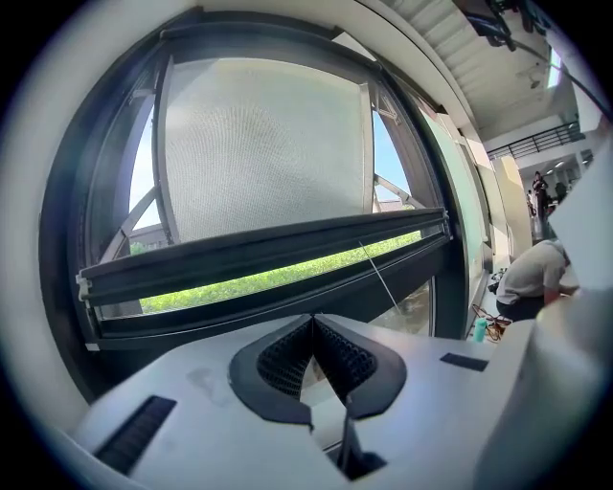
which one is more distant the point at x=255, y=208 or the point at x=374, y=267 the point at x=255, y=208
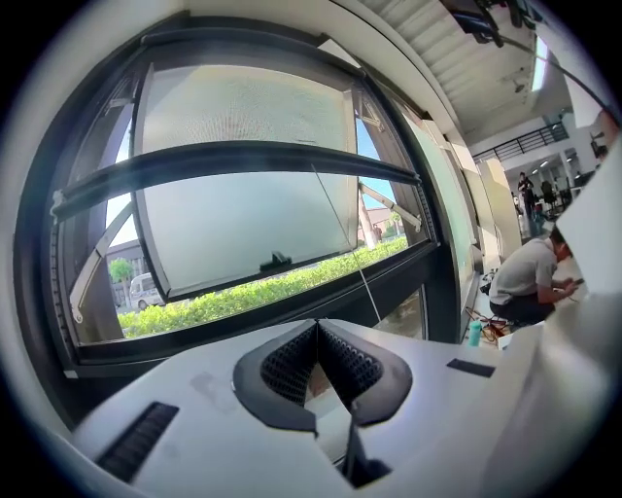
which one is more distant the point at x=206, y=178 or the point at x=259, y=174 the point at x=259, y=174
